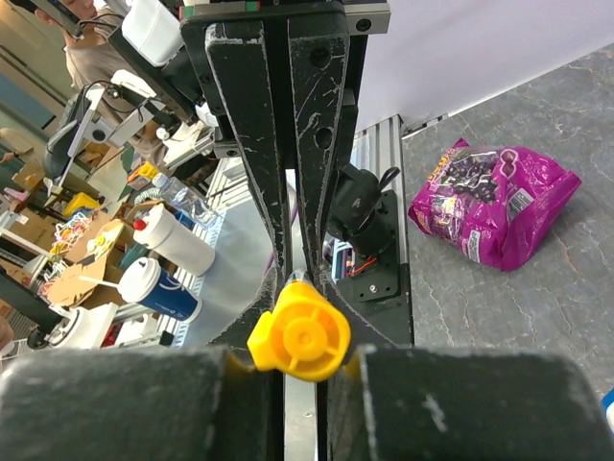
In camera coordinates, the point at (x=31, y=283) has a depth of 3.134 m.
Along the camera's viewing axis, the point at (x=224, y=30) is 0.131 m out.
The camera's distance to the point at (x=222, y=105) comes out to 0.167 m.
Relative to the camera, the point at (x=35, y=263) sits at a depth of 3.302 m.
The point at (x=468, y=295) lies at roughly 0.449 m from the camera.
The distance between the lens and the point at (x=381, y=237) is 0.539 m.
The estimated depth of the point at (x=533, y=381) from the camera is 0.032 m.
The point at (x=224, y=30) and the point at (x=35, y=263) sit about 3.976 m from each other.
